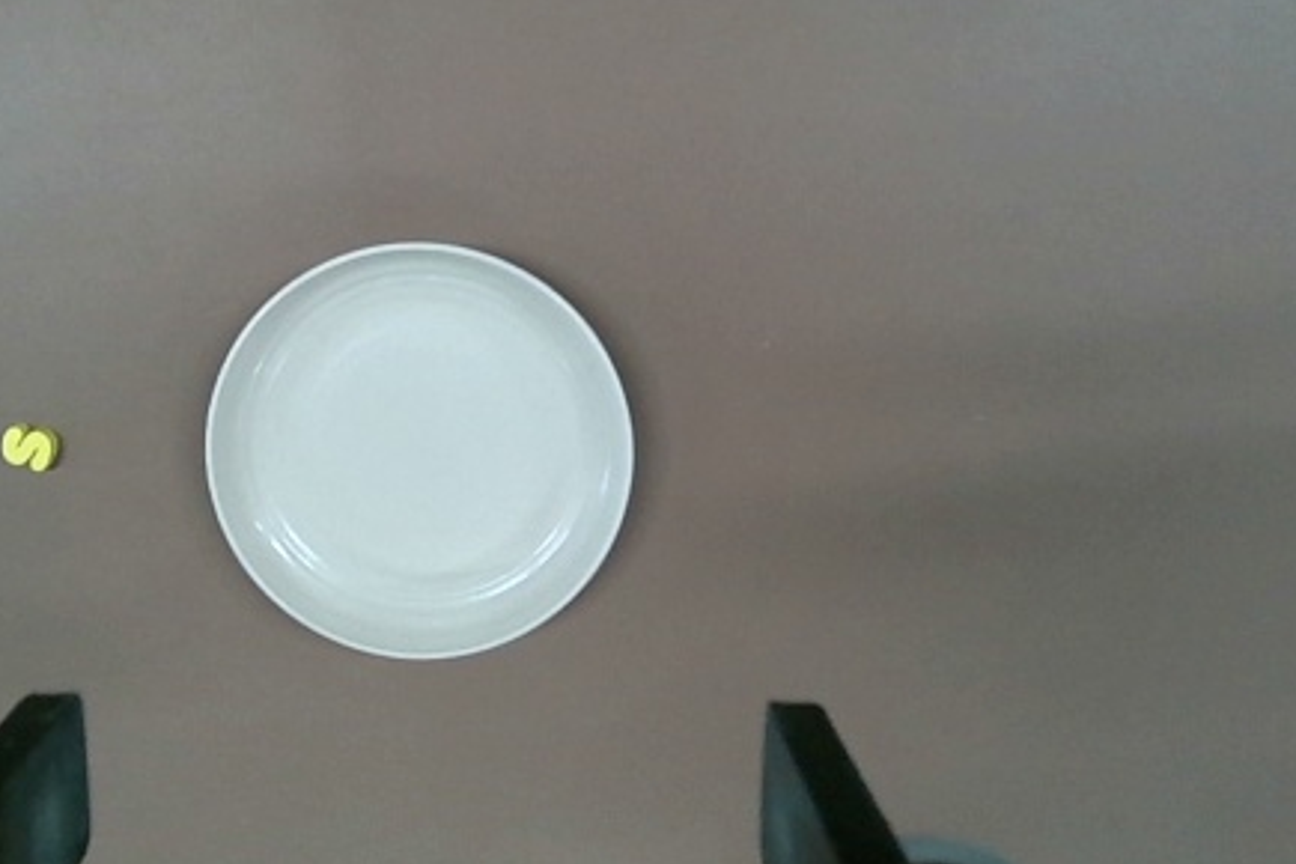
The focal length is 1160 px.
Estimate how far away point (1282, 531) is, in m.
0.552
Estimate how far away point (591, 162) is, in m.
0.539
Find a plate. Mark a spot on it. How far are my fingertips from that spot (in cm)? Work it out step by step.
Where the fingertips would meet: at (435, 728), depth: about 16.4 cm
Plate: at (421, 439), depth: about 55.5 cm
Forward = object depth - fingertip depth = 55.5 - 16.4 = 39.1 cm
Right of the fingertips: about -3.2 cm
Down from the fingertips: about 0.3 cm
Distance = sqrt(forward^2 + right^2 + down^2) = sqrt(39.1^2 + (-3.2)^2 + 0.3^2) = 39.2 cm
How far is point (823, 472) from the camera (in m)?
0.555
